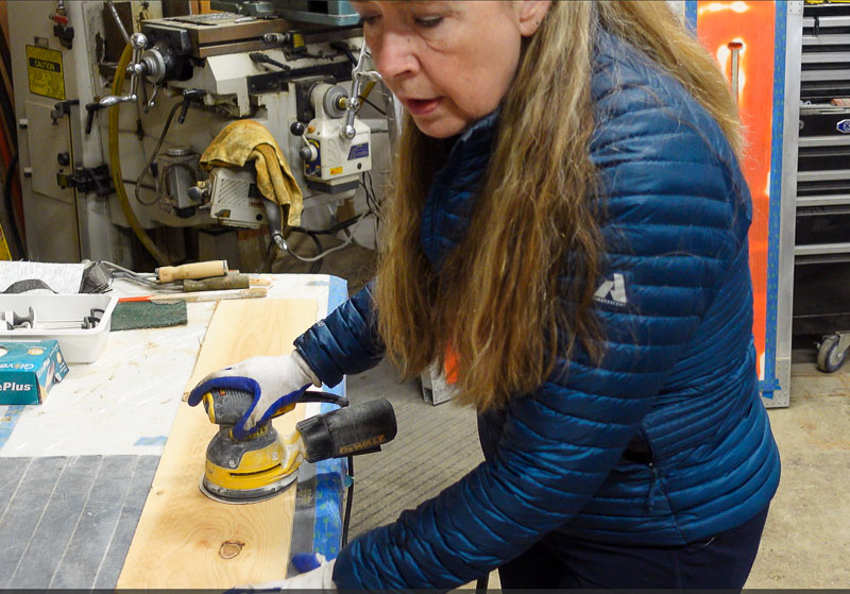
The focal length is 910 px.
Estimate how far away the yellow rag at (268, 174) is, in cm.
244.1
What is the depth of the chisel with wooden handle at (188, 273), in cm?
173.4
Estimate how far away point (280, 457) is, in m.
1.132
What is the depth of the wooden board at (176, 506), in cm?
105.3
